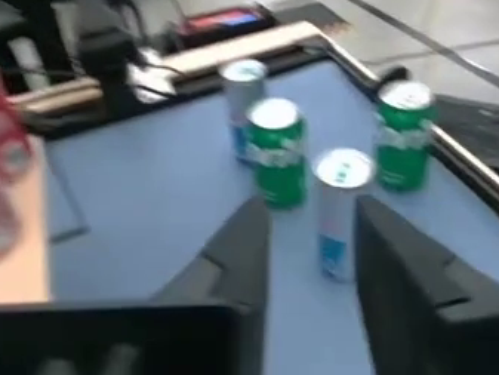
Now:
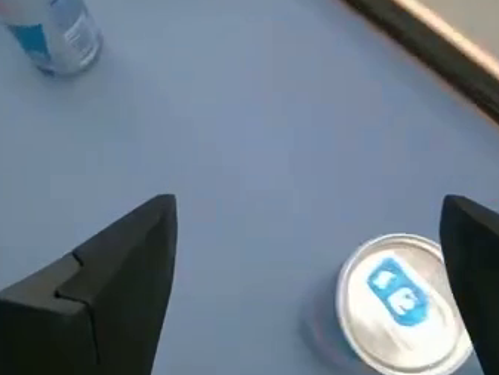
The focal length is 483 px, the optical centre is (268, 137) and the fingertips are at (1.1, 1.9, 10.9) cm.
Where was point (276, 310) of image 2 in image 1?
out of view
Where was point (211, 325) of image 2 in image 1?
out of view
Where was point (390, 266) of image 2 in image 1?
out of view
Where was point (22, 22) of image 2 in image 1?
[334, 237]
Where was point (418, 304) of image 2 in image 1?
out of view
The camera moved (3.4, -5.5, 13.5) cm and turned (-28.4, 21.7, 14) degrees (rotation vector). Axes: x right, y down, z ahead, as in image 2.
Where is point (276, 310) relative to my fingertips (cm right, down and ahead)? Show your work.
Same point in image 1: out of view, so can't triangulate
Depth ≈ 25.8 cm
Right of the camera = (x − centre x) × depth ÷ focal length = (276 − 268) × 25.8 ÷ 483 = 0.4 cm
Down from the camera = (y − centre y) × depth ÷ focal length = (310 − 137) × 25.8 ÷ 483 = 9.2 cm
From the fingertips = (right, down, depth) − fingertips = (0.4, 9.2, 25.8) − (1.1, 1.9, 10.9) = (-0.7, 7.3, 14.9) cm
Would closing now pinch that exact spot? no
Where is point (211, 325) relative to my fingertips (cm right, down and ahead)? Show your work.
Same point in image 1: out of view, so can't triangulate
Depth ≈ 25.6 cm
Right of the camera = (x − centre x) × depth ÷ focal length = (211 − 268) × 25.6 ÷ 483 = -3.0 cm
Down from the camera = (y − centre y) × depth ÷ focal length = (325 − 137) × 25.6 ÷ 483 = 10.0 cm
From the fingertips = (right, down, depth) − fingertips = (-3.0, 10.0, 25.6) − (1.1, 1.9, 10.9) = (-4.1, 8.1, 14.7) cm
Would closing now pinch that exact spot? no
